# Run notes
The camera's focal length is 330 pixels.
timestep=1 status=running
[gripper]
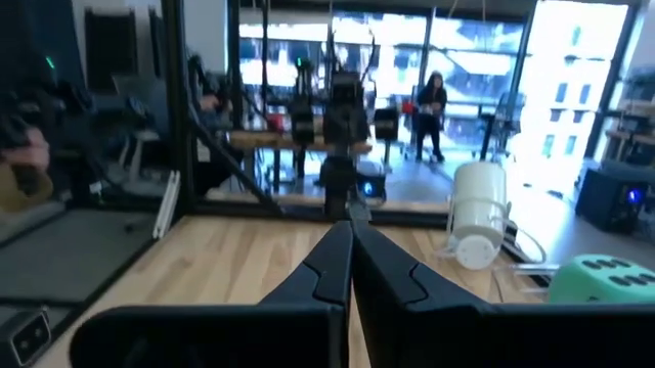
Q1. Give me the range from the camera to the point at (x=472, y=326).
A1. Roughly 3.9 centimeters.

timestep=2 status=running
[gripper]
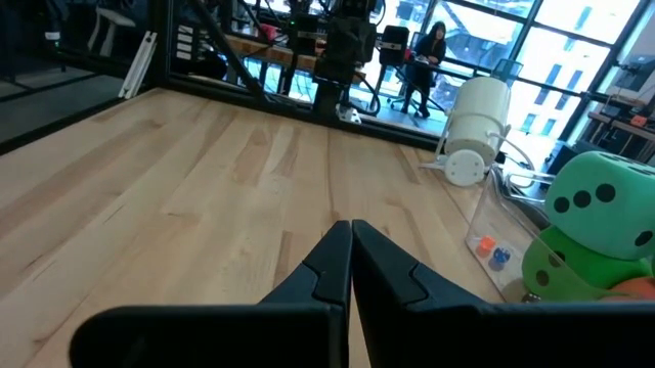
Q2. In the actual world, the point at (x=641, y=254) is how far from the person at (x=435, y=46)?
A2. Roughly 423.0 centimeters.

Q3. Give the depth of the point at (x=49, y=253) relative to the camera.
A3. Roughly 26.7 centimeters.

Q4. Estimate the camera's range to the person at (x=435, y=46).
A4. Roughly 402.5 centimeters.

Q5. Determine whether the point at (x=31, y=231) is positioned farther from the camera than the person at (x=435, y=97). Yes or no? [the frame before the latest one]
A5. No.

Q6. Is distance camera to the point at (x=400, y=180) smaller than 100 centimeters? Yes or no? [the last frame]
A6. Yes.

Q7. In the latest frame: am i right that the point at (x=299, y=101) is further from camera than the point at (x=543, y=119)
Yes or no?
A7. No.

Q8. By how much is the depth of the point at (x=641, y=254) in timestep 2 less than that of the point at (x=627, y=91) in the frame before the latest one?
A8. 334.6 centimeters.

